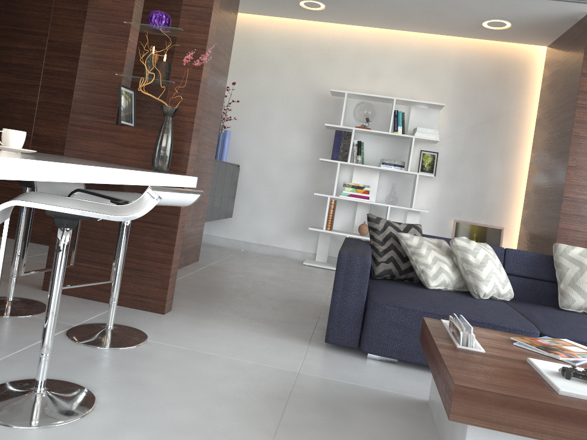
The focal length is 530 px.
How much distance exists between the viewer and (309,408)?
2.03 metres

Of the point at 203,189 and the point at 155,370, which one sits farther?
the point at 203,189

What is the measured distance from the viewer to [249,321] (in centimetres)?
308

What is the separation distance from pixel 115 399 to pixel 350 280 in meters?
1.29

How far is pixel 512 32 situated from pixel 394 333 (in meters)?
3.67

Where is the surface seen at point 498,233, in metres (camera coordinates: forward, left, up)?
(5.52, -2.10, -0.13)

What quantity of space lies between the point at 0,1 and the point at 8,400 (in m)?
3.89

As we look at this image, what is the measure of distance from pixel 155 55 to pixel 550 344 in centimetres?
238

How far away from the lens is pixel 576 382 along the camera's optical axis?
1.67 meters

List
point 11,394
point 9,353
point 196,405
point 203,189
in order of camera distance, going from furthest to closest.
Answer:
1. point 203,189
2. point 9,353
3. point 196,405
4. point 11,394

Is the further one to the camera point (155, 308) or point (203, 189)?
point (203, 189)

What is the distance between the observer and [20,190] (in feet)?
14.3

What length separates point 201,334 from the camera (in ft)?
8.81

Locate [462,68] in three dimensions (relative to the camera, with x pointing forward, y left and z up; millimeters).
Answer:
(5488, -1766, 1577)

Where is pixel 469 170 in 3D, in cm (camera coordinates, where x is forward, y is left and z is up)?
(553, -182, 52)

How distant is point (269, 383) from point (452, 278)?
1.45 meters

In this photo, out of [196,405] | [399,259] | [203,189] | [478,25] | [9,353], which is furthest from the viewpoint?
[478,25]

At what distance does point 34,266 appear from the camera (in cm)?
355

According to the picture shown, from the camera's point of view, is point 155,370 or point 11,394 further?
point 155,370

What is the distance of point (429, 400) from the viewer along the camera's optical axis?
2.26 m

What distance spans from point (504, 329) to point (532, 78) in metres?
3.71

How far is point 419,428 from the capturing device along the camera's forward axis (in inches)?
79.2

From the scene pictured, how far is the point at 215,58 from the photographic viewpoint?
166 inches
